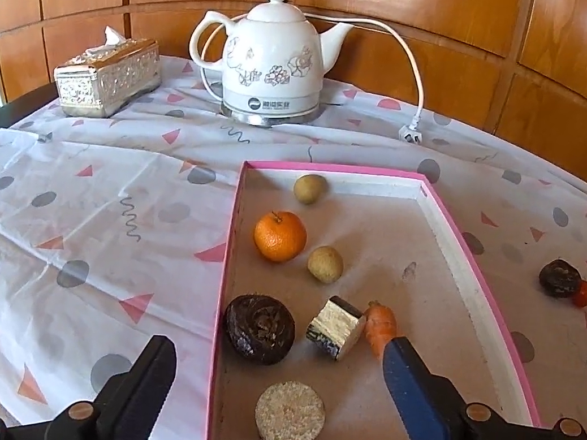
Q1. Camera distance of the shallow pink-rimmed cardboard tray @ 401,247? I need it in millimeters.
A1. 294 millimeters

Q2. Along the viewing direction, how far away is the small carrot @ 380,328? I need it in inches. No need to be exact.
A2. 8 inches

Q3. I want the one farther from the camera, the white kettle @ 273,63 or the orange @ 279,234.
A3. The white kettle

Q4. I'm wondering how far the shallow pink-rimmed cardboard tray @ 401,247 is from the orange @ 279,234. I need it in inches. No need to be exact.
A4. 5 inches

